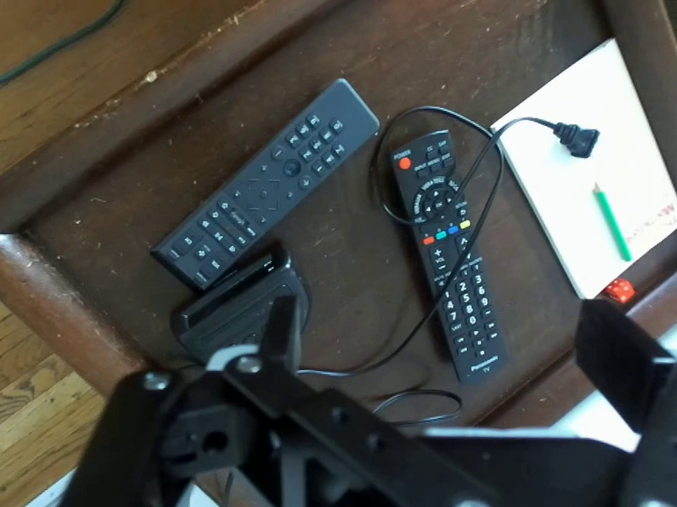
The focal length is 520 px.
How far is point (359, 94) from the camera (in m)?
0.378
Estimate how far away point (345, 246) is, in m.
0.405
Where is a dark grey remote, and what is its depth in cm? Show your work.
Location: (336, 124)
Edges: (174, 273), (362, 101)
Span in the image = √((362 - 174)² + (273 - 101)²) = 255 px
Physical span ≈ 17.6 cm
Depth = focal length · physical span / span in the image = 520 · 17.6 / 255 = 35.9 cm
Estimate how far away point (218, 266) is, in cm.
36.2
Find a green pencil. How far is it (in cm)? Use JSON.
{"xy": [599, 194], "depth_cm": 44.2}
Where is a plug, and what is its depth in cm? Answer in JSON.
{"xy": [577, 138], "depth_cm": 41.3}
